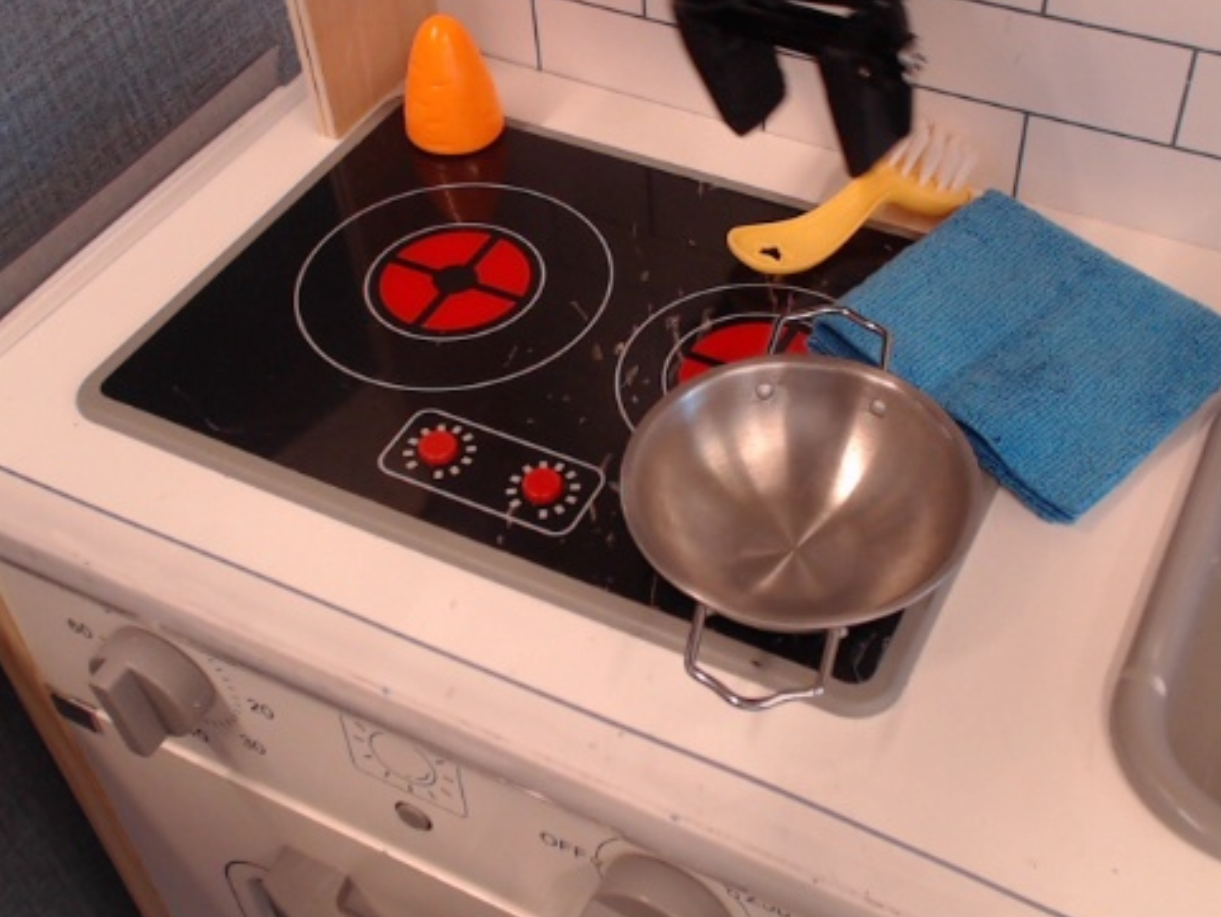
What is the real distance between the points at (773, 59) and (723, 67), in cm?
2.4
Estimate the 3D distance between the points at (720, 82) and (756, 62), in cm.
1.7
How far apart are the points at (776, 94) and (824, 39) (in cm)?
6.6
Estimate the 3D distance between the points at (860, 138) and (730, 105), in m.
0.06
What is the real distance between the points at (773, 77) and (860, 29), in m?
0.08
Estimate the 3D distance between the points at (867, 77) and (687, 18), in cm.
7.1
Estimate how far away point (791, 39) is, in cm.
47.9
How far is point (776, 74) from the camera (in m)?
0.53
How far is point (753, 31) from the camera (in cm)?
49.1
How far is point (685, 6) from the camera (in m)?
0.49
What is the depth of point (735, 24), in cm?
49.5
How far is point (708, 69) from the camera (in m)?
0.51
